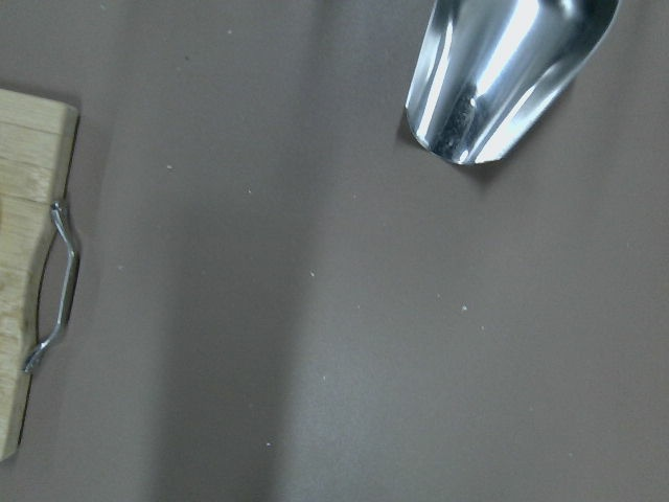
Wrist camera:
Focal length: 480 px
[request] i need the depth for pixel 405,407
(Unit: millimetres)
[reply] ~326 mm.
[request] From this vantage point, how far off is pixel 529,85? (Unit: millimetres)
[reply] ~286 mm.
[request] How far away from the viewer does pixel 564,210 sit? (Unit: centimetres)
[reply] ~31.5 cm.
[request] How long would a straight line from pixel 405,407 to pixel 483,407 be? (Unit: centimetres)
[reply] ~5.2 cm.
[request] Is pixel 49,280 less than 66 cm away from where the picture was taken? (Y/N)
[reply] Y.
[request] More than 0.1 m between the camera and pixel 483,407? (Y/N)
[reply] Y.
